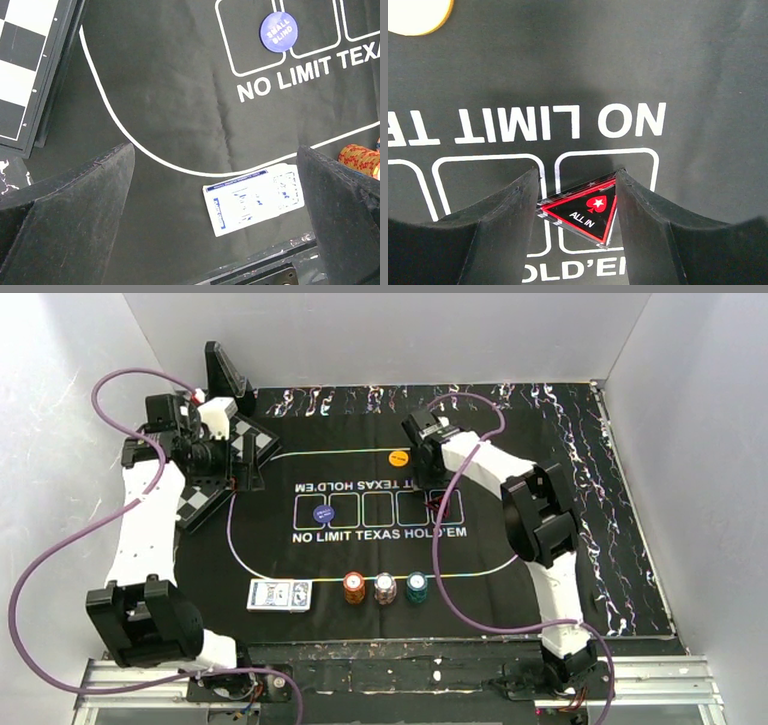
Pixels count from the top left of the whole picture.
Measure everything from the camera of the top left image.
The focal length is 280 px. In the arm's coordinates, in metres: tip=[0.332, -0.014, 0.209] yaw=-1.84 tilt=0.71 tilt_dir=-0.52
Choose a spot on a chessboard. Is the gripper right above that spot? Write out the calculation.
Chessboard: pixel (25, 38)
Where the gripper would land: (182, 102)
Offset right in the image ~ -0.147 m
Offset up in the image ~ 0.068 m
Image right, in the arm's axes = (cos(yaw), sin(yaw)) = (cos(-1.84), sin(-1.84)) = (-0.266, -0.964)
Image up, in the arm's axes = (-sin(yaw), cos(yaw)) = (0.964, -0.266)
Move = offset right * image right + offset up * image up = -0.147 * (-0.266, -0.964) + 0.068 * (0.964, -0.266) = (0.105, 0.124) m
Target = tip + move = (0.332, -0.014) + (0.105, 0.124) = (0.437, 0.110) m
Distance to move = sqrt(0.105**2 + 0.124**2) = 0.162 m
Lined up (within 0.02 m)? 0.162 >= 0.02, so no
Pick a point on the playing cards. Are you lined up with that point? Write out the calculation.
Playing cards: pixel (255, 197)
Where the gripper would land: (182, 102)
Offset right in the image ~ 0.092 m
Offset up in the image ~ -0.125 m
Image right, in the arm's axes = (cos(yaw), sin(yaw)) = (cos(-1.84), sin(-1.84)) = (-0.266, -0.964)
Image up, in the arm's axes = (-sin(yaw), cos(yaw)) = (0.964, -0.266)
Move = offset right * image right + offset up * image up = 0.092 * (-0.266, -0.964) + (-0.125) * (0.964, -0.266) = (-0.145, -0.055) m
Target = tip + move = (0.332, -0.014) + (-0.145, -0.055) = (0.187, -0.069) m
Distance to move = sqrt((-0.145)**2 + (-0.055)**2) = 0.155 m
Lined up (within 0.02 m)? 0.155 >= 0.02, so no
